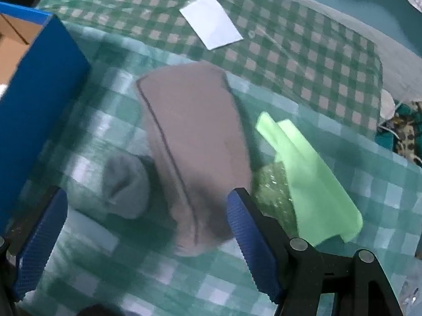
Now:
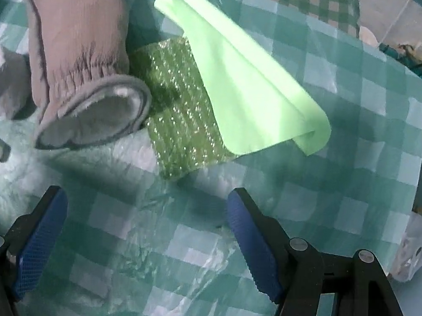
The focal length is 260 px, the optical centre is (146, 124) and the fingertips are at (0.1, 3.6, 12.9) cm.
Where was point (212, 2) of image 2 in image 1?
[298, 128]
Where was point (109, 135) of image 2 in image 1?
[225, 238]
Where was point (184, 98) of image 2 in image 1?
[278, 212]
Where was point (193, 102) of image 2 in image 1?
[284, 215]
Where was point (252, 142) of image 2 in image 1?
[315, 238]
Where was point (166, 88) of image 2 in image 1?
[267, 205]
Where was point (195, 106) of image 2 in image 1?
[285, 218]
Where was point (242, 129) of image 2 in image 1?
[311, 231]
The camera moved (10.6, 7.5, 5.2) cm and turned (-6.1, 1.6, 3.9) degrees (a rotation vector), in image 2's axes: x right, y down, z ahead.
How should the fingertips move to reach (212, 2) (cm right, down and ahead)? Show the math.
Same point in image 1: (298, 128)
Lens distortion: too large to triangulate
Depth by eye ~ 21.7 cm
Right of the camera ~ 6.1 cm
Down from the camera ~ -11.3 cm
From the fingertips = (right, down, depth) - fingertips = (6.1, -11.3, 21.7) - (0.1, 3.6, 12.9) = (6.0, -14.9, 8.8) cm
Would the fingertips close on that exact spot? no
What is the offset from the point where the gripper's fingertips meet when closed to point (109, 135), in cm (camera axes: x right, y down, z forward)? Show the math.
Same point in image 1: (225, 238)
Lens distortion: too large to triangulate
Depth by eye ~ 19.8 cm
Right of the camera = (x - centre x) * depth / focal length = (109 - 146) * 19.8 / 260 = -2.8 cm
Down from the camera = (y - centre y) * depth / focal length = (135 - 124) * 19.8 / 260 = 0.8 cm
From the fingertips = (right, down, depth) - fingertips = (-2.8, 0.8, 19.8) - (0.1, 3.6, 12.9) = (-2.9, -2.8, 6.9) cm
Would the fingertips close on that exact spot? no
